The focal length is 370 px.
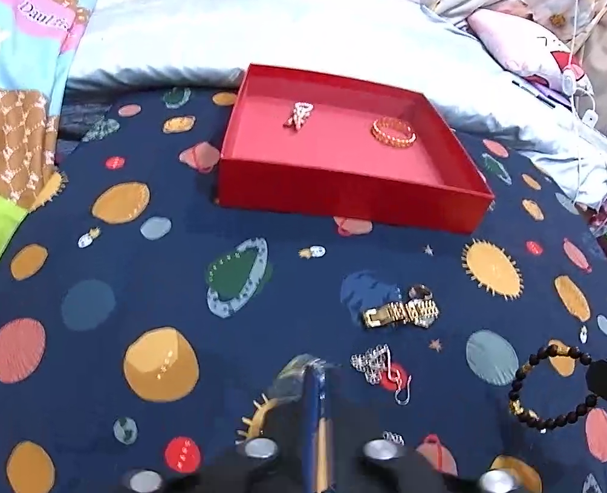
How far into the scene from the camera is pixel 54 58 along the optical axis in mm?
391

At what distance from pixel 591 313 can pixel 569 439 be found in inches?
6.48

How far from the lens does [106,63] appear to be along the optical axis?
418mm

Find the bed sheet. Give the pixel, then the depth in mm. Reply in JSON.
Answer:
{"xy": [110, 303], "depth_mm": 225}

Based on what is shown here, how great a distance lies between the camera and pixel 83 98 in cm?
44.3

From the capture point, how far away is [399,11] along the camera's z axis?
100.7 centimetres

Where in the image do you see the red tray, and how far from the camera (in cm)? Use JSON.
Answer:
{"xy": [352, 194], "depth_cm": 30.1}

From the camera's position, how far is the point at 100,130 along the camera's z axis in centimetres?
37.6

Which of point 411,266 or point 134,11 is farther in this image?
point 134,11

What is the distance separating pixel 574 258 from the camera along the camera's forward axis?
1.194ft

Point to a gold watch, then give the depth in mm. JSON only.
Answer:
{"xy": [400, 312], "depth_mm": 253}

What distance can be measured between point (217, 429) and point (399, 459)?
144 millimetres

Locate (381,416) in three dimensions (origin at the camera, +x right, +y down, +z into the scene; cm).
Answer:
(4.7, 10.2, 20.5)

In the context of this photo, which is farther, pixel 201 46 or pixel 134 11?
pixel 134 11

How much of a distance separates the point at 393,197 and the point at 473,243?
10.1 centimetres

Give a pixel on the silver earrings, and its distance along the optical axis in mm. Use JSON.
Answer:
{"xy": [379, 367], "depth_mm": 228}

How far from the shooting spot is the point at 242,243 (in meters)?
0.28

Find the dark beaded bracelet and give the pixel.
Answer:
(551, 388)

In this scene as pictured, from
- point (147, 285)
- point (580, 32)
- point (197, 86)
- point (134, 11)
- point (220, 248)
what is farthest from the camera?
point (580, 32)

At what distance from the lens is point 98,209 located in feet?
0.93

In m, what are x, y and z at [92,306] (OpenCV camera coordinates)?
(-0.144, 0.037, 0.221)

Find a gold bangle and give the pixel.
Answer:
[394,132]

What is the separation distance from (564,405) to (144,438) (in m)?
0.30
